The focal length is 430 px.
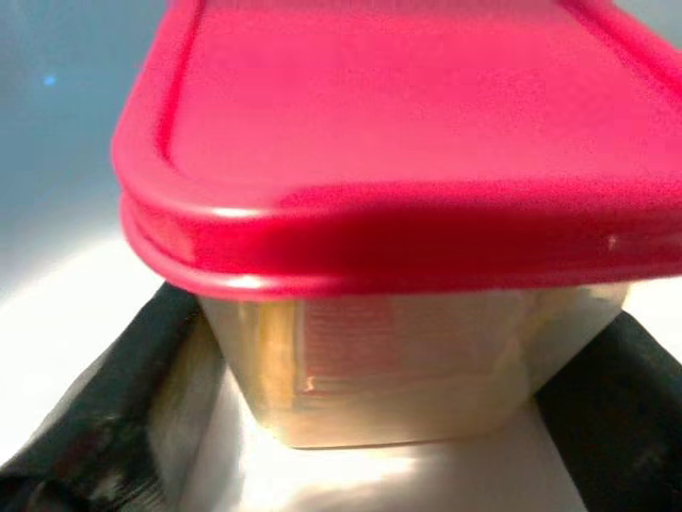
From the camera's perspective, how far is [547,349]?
64 millimetres

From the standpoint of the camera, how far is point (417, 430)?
0.258 feet

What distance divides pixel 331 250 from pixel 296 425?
0.139 ft

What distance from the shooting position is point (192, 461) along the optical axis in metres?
0.072

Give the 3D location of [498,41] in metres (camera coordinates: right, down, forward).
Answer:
(0.023, -0.030, 0.062)

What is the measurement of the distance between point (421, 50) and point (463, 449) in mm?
69

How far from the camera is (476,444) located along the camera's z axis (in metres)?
0.081

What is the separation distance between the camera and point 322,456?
80 mm

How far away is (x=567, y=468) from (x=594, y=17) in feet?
0.238

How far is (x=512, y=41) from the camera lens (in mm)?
62

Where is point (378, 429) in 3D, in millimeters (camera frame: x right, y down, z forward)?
(7, 32, 77)

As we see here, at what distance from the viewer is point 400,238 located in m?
0.045

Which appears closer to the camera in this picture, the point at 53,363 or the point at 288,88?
the point at 288,88

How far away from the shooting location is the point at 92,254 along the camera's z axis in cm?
9.9

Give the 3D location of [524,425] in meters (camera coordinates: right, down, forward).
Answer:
(0.036, 0.033, 0.082)

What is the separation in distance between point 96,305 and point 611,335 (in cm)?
9.8

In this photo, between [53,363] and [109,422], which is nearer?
[109,422]

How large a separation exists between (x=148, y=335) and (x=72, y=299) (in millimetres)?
44

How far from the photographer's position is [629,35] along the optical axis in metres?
0.063

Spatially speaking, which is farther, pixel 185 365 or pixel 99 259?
pixel 99 259
